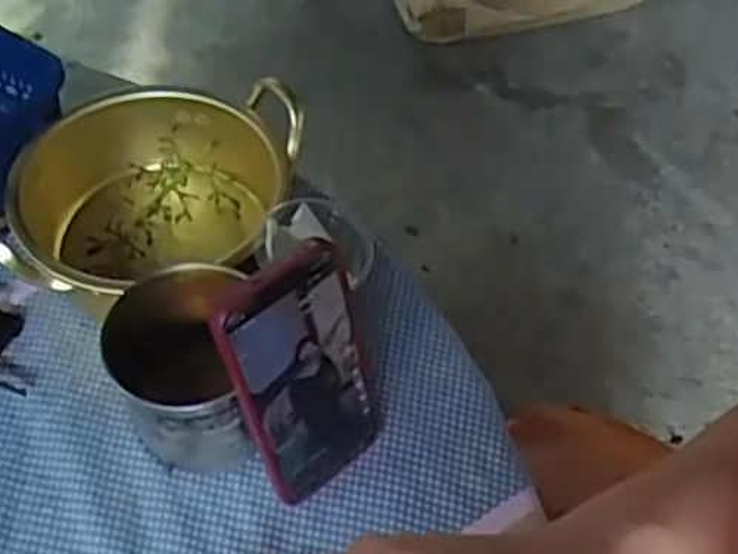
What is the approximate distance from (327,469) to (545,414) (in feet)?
1.843

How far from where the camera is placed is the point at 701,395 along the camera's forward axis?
151.1 centimetres

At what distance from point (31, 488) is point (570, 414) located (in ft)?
2.143

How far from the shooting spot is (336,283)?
477mm

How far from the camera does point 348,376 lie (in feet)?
1.698

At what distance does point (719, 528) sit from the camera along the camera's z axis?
276 millimetres

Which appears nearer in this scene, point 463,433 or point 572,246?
point 463,433

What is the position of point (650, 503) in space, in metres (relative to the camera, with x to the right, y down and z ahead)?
(0.086, 0.069, 0.275)

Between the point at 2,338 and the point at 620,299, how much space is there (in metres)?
1.204

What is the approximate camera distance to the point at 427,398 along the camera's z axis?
58.3cm

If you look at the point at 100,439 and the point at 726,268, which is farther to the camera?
the point at 726,268

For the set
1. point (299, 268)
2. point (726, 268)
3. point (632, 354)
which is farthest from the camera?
point (726, 268)

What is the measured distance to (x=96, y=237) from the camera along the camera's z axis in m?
0.629

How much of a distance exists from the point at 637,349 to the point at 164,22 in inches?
52.09

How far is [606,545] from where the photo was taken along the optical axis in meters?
0.252

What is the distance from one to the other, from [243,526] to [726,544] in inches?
12.62

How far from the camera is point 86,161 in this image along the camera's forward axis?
2.087 ft

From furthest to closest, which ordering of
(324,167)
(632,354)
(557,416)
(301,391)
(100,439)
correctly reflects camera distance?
(324,167)
(632,354)
(557,416)
(100,439)
(301,391)

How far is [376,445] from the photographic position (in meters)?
0.561

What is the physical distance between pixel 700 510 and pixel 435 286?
1410 mm

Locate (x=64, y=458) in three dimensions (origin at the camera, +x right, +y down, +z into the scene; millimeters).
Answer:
(-184, 110, 556)

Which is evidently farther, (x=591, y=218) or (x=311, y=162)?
(x=311, y=162)

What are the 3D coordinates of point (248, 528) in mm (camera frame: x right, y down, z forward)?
(-70, 146, 532)
